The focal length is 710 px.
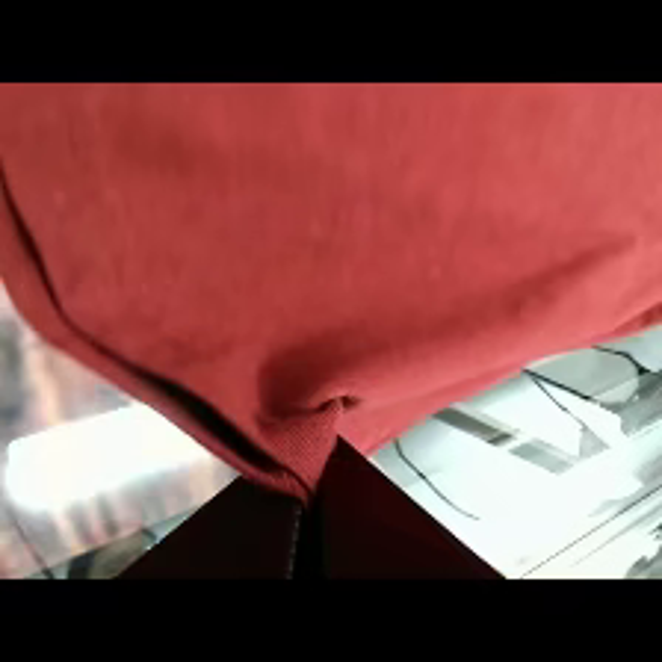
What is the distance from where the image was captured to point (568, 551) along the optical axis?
47.1 cm

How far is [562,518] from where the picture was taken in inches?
17.52

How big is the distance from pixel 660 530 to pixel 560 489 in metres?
0.179

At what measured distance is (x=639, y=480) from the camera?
482 millimetres

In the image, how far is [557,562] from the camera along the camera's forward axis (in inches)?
18.41

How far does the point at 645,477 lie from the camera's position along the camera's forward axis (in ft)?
1.595

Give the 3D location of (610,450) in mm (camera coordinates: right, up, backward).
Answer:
(184, -66, -433)

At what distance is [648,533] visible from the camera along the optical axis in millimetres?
541

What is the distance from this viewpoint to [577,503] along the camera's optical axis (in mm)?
446

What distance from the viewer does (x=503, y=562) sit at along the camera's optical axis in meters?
0.424

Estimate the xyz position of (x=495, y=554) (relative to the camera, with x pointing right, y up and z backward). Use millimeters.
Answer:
(108, -123, -411)

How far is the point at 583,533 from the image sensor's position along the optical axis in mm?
476

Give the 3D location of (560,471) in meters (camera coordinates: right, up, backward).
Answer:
(0.145, -0.074, -0.408)
